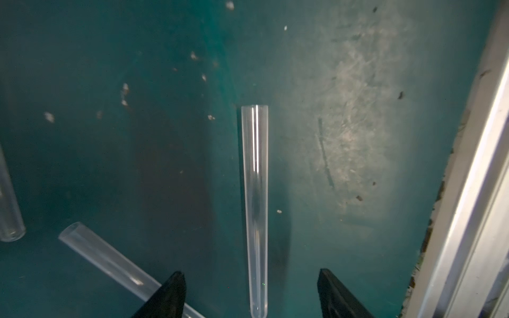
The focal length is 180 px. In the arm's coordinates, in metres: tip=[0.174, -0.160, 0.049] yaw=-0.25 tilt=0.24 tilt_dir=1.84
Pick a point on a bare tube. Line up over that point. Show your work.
Bare tube: pixel (78, 236)
Going straight down, the gripper lands at: (257, 234)
Gap right in the image ≈ -0.147 m
Gap up in the image ≈ -0.010 m
Image right, in the arm's axes = (cos(yaw), sin(yaw)) = (cos(-0.25), sin(-0.25)) = (0.969, -0.247)
Image up, in the arm's axes = (-sin(yaw), cos(yaw)) = (0.247, 0.969)
Move = gap right × image right + gap up × image up = -0.147 × (0.969, -0.247) + (-0.010) × (0.247, 0.969) = (-0.145, 0.027) m
Target = tip + move = (0.174, -0.160) + (-0.145, 0.027) = (0.029, -0.133) m
Length of the move = √((-0.145)² + 0.027²) = 0.147 m
Lined up already (within 0.02 m)? 0.147 ≥ 0.02, so no
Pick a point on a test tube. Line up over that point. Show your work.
Test tube: pixel (255, 114)
Going straight down, the gripper lands at: (257, 234)
Gap right in the image ≈ -0.001 m
Gap up in the image ≈ 0.078 m
Image right, in the arm's axes = (cos(yaw), sin(yaw)) = (cos(-0.25), sin(-0.25)) = (0.969, -0.247)
Image up, in the arm's axes = (-sin(yaw), cos(yaw)) = (0.247, 0.969)
Move = gap right × image right + gap up × image up = -0.001 × (0.969, -0.247) + 0.078 × (0.247, 0.969) = (0.018, 0.076) m
Target = tip + move = (0.174, -0.160) + (0.018, 0.076) = (0.192, -0.084) m
Length of the move = √(0.018² + 0.076²) = 0.078 m
Lined up already (within 0.02 m)? 0.078 ≥ 0.02, so no
